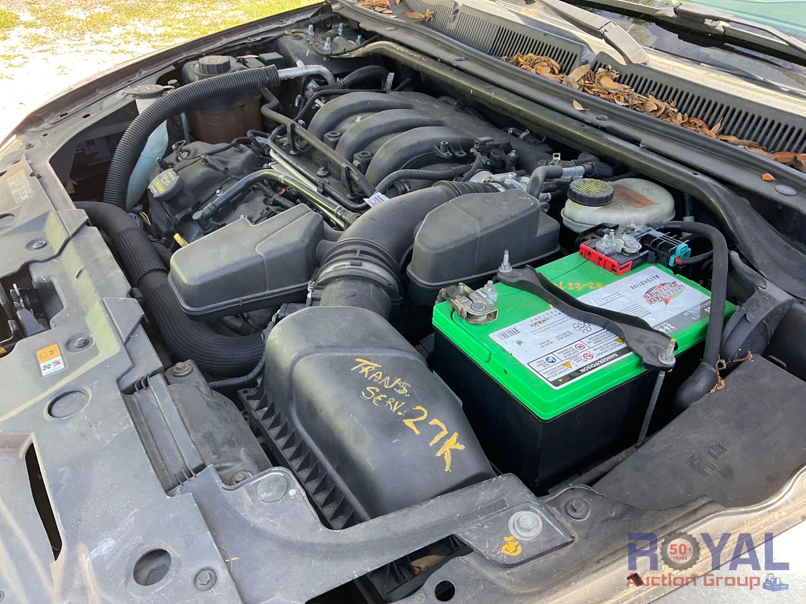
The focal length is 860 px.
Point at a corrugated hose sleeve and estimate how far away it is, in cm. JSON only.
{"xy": [166, 303], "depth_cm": 104.6}
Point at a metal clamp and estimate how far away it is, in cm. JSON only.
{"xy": [468, 303], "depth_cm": 79.9}
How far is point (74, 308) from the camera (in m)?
0.898
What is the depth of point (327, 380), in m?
0.741
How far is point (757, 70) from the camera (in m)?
1.056
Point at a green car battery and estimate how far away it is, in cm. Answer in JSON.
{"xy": [565, 366], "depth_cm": 75.0}
